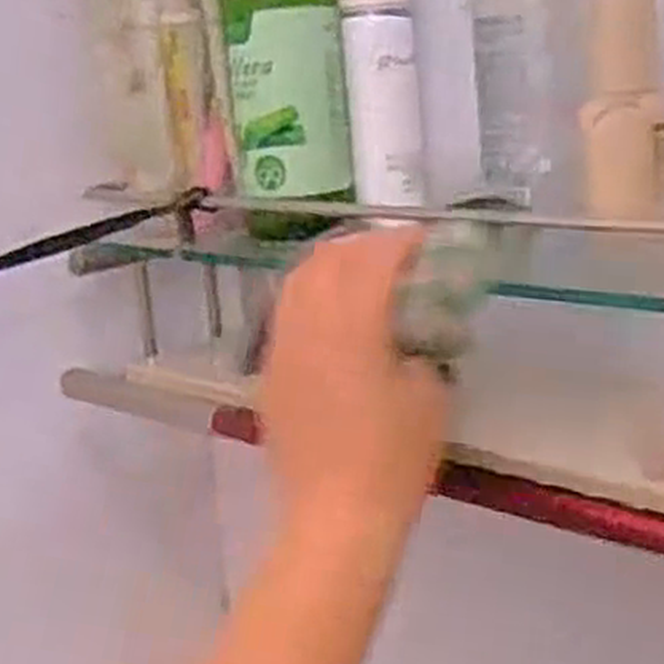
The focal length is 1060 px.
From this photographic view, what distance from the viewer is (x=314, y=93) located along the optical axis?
20.56 inches

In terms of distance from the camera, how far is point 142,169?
59.2 cm

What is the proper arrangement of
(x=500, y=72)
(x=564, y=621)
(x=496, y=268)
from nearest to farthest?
1. (x=496, y=268)
2. (x=500, y=72)
3. (x=564, y=621)

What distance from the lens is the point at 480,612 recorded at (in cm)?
65.6

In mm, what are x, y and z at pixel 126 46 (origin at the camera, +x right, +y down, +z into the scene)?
(-106, -148, 553)

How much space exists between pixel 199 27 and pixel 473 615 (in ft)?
1.255

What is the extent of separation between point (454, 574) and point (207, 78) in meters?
0.331

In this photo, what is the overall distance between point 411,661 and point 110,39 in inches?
15.91

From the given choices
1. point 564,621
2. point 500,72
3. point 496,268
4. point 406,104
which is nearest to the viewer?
point 496,268

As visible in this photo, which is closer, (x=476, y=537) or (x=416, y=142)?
(x=416, y=142)

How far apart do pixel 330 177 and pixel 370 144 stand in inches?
1.04

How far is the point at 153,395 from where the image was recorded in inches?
26.06

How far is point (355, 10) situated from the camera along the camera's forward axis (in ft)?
1.700

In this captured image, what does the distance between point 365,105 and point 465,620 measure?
1.069 feet

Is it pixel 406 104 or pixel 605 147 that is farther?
pixel 406 104

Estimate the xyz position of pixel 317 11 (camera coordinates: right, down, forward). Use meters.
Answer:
(-0.007, -0.156, 0.512)

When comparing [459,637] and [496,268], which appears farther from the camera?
[459,637]

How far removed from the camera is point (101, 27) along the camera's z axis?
554 millimetres

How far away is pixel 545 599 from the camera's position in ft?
2.127

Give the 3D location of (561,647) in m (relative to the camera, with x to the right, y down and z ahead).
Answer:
(0.140, 0.192, 0.643)

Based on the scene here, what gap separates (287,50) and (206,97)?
71 millimetres

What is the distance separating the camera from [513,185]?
0.438m

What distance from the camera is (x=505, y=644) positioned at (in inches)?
25.66
